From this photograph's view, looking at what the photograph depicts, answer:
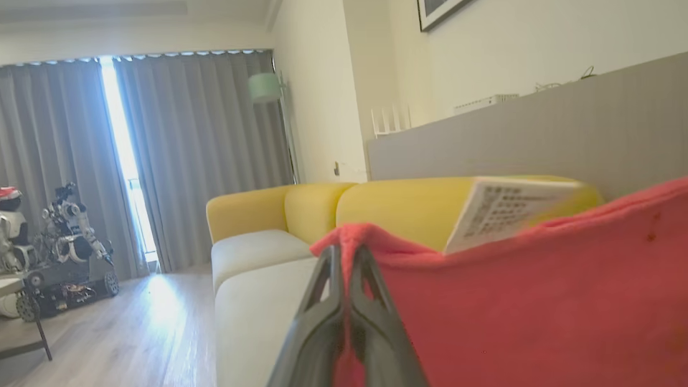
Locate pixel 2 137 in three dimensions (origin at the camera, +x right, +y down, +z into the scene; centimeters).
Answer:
(-291.5, -48.8, 292.1)

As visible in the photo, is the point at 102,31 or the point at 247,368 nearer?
the point at 247,368

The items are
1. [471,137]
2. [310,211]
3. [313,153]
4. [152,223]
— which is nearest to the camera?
[471,137]

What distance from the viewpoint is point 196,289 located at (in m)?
2.675

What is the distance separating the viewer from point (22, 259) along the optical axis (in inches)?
106.77

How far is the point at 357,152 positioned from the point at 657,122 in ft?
5.050

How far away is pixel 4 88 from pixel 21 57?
302mm

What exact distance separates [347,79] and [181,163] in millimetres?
2180

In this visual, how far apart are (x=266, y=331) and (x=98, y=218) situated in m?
3.091

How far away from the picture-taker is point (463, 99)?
161.2cm

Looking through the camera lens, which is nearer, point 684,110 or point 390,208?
point 684,110

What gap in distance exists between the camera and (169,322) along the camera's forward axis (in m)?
2.041

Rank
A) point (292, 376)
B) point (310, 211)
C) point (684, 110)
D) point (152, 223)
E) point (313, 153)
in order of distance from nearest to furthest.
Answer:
point (292, 376)
point (684, 110)
point (310, 211)
point (313, 153)
point (152, 223)

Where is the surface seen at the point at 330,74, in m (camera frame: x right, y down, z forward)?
(-0.089, -0.763, 2.337)

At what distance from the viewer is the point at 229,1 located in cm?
321.4

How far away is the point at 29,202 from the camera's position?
9.817 ft

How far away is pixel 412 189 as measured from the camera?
111.9 centimetres

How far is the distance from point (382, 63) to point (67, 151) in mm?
2927

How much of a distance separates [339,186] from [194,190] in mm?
2231

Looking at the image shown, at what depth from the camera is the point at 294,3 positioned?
284.3cm

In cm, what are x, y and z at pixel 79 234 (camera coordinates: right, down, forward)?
(-217.5, 33.7, 281.5)

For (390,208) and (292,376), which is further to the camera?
(390,208)

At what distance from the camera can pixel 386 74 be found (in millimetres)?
2062
